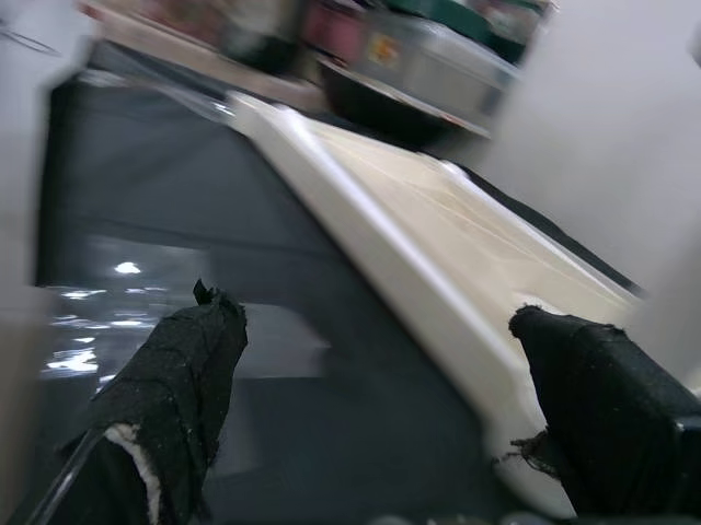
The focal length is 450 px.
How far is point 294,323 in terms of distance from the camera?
0.230 meters

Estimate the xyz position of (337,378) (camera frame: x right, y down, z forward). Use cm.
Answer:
(-0.8, 5.4, 20.6)

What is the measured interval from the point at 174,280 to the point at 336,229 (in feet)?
0.507

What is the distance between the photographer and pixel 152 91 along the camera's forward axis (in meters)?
0.478

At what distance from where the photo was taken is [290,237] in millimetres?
316

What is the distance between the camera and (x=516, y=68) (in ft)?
3.008

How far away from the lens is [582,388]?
78 mm

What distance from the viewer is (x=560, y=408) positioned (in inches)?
3.30

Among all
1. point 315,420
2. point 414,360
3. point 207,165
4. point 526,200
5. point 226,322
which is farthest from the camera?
point 526,200

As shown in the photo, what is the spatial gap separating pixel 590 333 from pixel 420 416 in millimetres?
141

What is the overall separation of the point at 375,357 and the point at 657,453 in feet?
0.580

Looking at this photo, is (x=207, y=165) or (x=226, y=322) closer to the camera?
(x=226, y=322)

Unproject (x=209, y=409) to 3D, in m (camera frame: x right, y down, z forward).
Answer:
(-0.025, 0.026, 0.077)

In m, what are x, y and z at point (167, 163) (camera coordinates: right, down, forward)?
(-0.143, -0.074, 0.336)

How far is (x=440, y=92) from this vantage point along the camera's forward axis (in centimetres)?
85.9

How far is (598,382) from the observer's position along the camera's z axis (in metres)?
0.075

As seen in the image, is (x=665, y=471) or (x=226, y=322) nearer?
(x=665, y=471)

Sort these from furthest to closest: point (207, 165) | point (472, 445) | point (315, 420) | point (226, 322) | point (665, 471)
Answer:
point (207, 165) > point (472, 445) > point (315, 420) > point (226, 322) > point (665, 471)

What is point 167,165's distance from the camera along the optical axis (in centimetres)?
33.4

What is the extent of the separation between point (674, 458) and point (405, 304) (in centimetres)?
22.4

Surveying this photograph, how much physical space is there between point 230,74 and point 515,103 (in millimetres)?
613

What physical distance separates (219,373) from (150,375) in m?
0.017

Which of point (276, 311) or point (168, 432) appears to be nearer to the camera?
point (168, 432)
